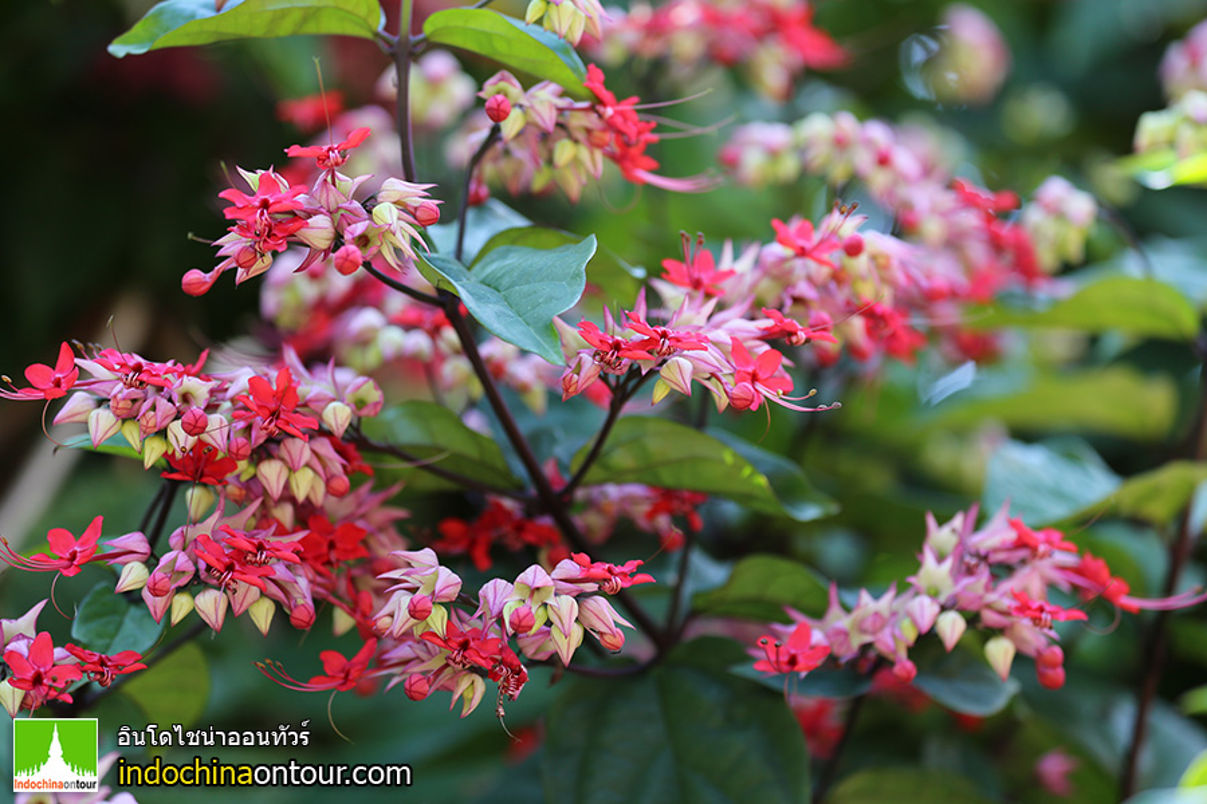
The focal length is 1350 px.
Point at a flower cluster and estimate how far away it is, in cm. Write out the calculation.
Pixel: (478, 634)
Edges: (260, 669), (652, 580)
Size in the image = √((652 - 260)² + (669 - 580)²) = 402 px
True size ≈ 9.4 cm
Distance from the camera = focal length · true size / size in the image = 1350 · 9.4 / 402 = 31.6 cm
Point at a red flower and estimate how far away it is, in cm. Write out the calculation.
Pixel: (275, 406)
Edges: (247, 386), (311, 429)
Size in the image = √((311 - 247)² + (429 - 386)²) = 77 px
True size ≈ 1.8 cm
Distance from the camera = focal length · true size / size in the image = 1350 · 1.8 / 77 = 31.6 cm
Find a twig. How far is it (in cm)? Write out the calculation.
Pixel: (467, 184)
Edges: (453, 257), (495, 123)
Size in the image = √((495 - 453)² + (257 - 123)²) = 140 px
True size ≈ 3.8 cm
Distance from the camera = focal length · true size / size in the image = 1350 · 3.8 / 140 = 36.6 cm
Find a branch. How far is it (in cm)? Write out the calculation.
Pixel: (435, 468)
Edges: (350, 438), (527, 499)
Size in the image = √((527 - 350)² + (499 - 438)²) = 187 px
True size ≈ 5.0 cm
Distance from the camera = focal length · true size / size in the image = 1350 · 5.0 / 187 = 36.1 cm
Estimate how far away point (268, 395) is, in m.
0.322
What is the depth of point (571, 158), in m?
0.360
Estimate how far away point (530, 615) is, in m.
0.312
